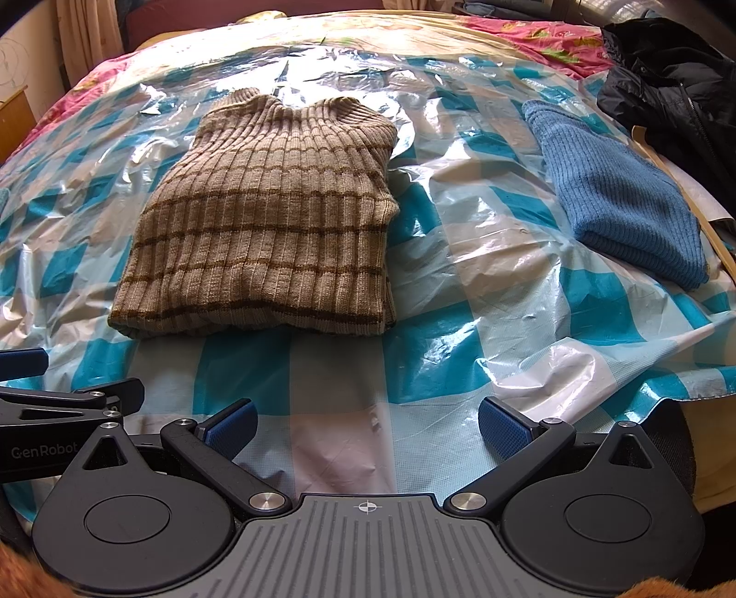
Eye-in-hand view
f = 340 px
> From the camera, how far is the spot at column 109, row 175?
about 297 mm
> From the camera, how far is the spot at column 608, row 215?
about 219 mm
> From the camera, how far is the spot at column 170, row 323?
about 179 mm
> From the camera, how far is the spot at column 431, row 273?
about 210 mm
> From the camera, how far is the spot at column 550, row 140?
about 298 mm
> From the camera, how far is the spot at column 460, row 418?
about 161 mm
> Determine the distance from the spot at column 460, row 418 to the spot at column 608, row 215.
about 206 mm
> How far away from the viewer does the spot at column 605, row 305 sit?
about 169 mm
